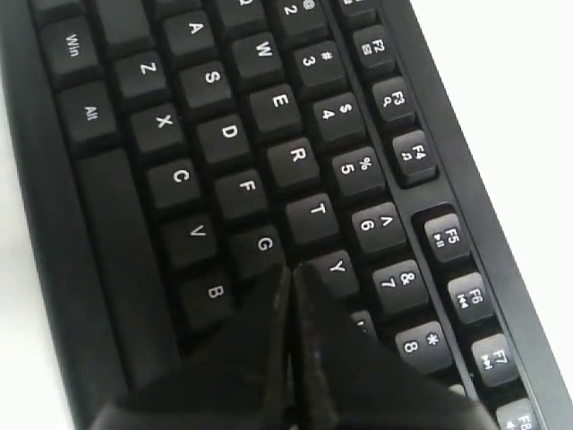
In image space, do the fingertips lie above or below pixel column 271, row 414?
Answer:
The fingertips appear above pixel column 271, row 414 in the shot.
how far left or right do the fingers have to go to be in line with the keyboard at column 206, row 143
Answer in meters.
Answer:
About 0.027 meters to the left, I think.
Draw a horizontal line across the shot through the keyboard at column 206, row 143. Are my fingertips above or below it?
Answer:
In the shot, the fingertips are below the keyboard at column 206, row 143.
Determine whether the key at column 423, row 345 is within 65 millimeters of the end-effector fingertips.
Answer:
Yes
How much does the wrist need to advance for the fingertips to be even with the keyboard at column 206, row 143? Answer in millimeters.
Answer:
Still 38 millimeters.
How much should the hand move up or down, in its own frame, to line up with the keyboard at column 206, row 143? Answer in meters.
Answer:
Move the gripper 0.040 meters up.
